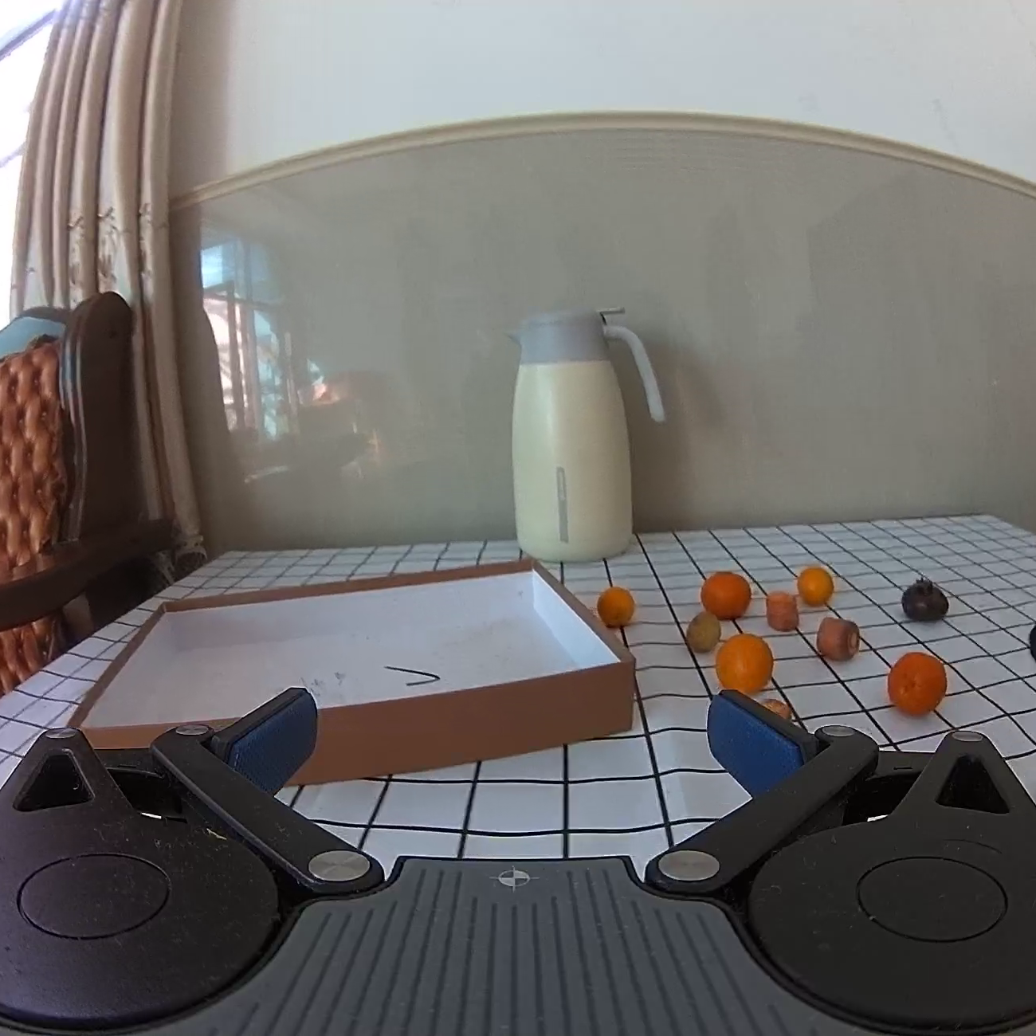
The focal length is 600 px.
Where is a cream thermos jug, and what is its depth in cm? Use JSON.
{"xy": [572, 445], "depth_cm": 62.1}
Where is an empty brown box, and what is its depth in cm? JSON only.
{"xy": [356, 730], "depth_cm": 29.5}
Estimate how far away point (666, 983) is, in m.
0.043
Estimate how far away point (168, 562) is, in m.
0.789
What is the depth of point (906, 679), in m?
0.298
